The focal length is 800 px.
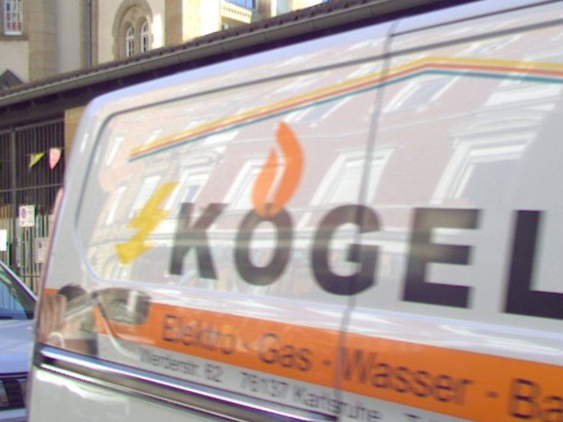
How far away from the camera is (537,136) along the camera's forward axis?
113 cm

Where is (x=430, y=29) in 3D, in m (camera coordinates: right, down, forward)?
(0.25, -0.29, 1.31)

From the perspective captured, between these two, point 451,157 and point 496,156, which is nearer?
point 496,156

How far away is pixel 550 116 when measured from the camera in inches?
52.5

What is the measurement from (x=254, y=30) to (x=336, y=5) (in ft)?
0.56

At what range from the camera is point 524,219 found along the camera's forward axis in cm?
112

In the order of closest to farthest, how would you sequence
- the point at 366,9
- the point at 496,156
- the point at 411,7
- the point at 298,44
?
the point at 496,156, the point at 411,7, the point at 298,44, the point at 366,9

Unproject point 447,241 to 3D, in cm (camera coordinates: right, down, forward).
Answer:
(29, 5, 140)

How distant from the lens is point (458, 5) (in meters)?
1.51

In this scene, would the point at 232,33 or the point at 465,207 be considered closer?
the point at 465,207

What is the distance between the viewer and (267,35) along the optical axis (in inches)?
71.7

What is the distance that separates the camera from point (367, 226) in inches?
54.3

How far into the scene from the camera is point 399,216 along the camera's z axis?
1.47 meters

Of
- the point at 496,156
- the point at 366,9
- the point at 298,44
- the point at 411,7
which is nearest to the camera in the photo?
the point at 496,156

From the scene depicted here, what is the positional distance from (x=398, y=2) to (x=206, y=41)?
417mm

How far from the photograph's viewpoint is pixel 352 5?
1.66 metres

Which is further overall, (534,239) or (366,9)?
(366,9)

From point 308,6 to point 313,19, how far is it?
24 centimetres

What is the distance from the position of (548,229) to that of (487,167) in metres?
0.14

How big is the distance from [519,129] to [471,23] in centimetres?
42

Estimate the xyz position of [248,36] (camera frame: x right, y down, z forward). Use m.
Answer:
(-0.07, -0.35, 1.63)

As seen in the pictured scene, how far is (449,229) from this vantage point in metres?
1.40

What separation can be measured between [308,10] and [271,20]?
0.33 feet
